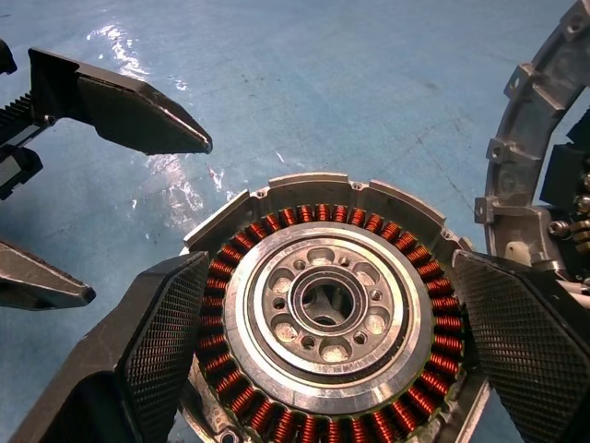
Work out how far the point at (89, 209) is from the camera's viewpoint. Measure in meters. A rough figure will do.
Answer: Close to 0.18 m.
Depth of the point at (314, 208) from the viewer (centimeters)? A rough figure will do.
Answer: Maybe 12 cm.
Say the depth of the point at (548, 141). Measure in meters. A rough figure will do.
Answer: The point at (548, 141) sits about 0.09 m away.
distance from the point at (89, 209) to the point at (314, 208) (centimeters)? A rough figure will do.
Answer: Looks like 12 cm.
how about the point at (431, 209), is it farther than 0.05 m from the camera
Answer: yes
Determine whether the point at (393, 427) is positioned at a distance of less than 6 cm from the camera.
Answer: no
